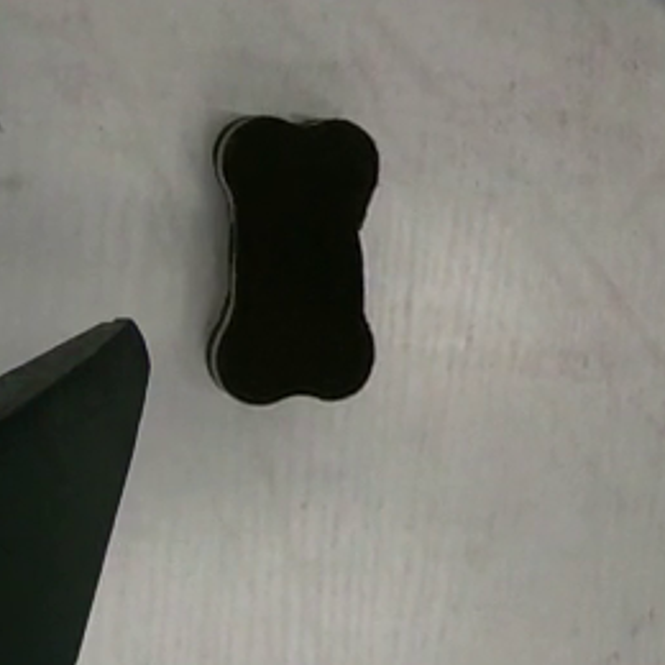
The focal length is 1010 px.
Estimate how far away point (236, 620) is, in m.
0.26
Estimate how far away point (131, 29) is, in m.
0.25
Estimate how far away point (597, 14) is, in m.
0.30
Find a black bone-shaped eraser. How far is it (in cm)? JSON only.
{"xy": [295, 257], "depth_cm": 24.7}
